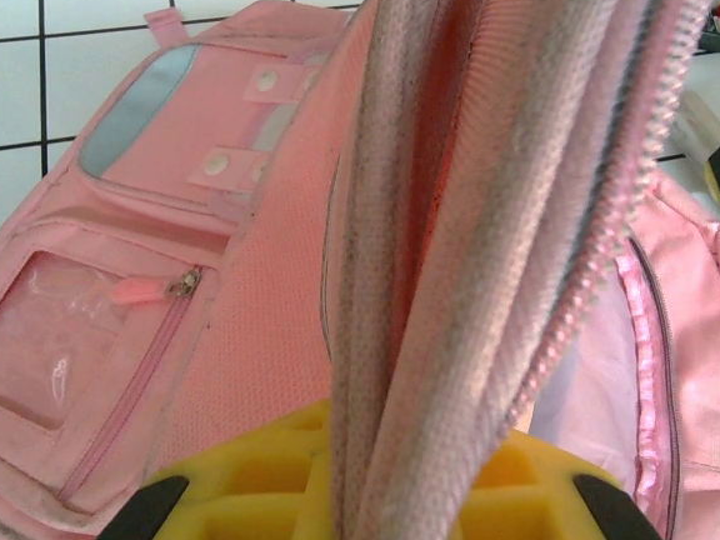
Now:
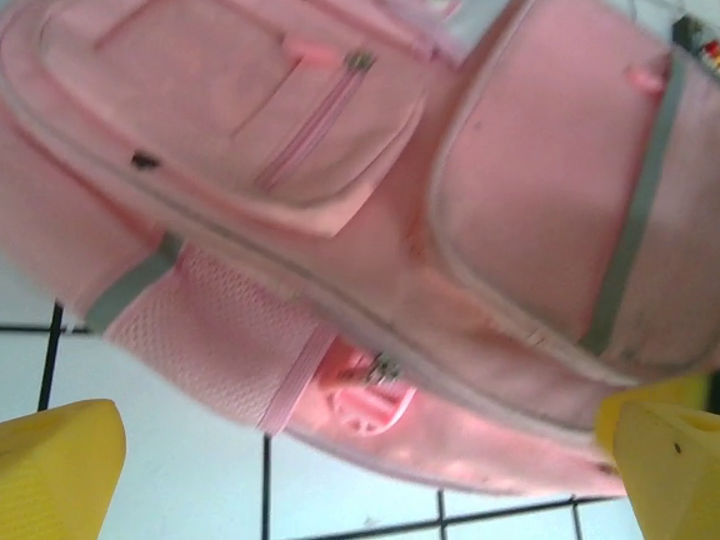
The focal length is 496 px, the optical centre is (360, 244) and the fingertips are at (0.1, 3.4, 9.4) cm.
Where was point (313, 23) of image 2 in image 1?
[147, 255]
